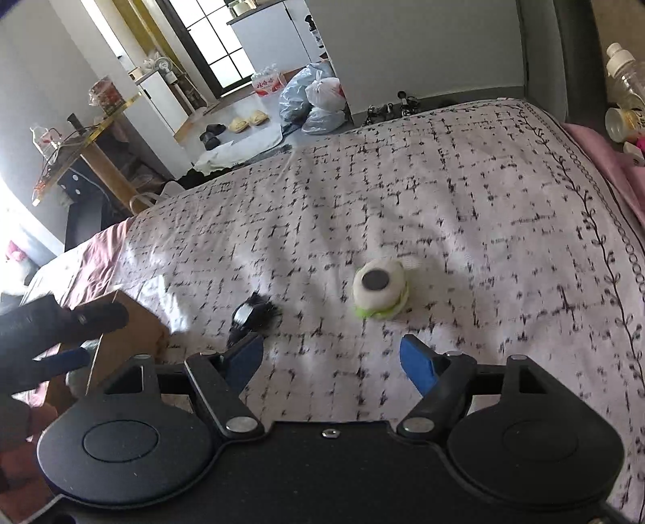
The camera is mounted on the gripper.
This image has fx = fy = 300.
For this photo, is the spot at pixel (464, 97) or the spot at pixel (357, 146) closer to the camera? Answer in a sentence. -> The nearer to the camera, of the spot at pixel (464, 97) and the spot at pixel (357, 146), is the spot at pixel (357, 146).
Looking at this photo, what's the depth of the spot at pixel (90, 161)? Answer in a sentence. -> In this image, the depth of the spot at pixel (90, 161) is roughly 29.7 inches.
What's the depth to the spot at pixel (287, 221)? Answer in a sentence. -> The image puts the spot at pixel (287, 221) at a depth of 15.5 inches.
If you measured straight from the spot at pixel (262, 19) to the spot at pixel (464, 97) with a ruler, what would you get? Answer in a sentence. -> Measured point to point, the spot at pixel (262, 19) and the spot at pixel (464, 97) are 68.4 inches apart.
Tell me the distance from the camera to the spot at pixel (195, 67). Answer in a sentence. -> The camera is separated from the spot at pixel (195, 67) by 93.4 inches.
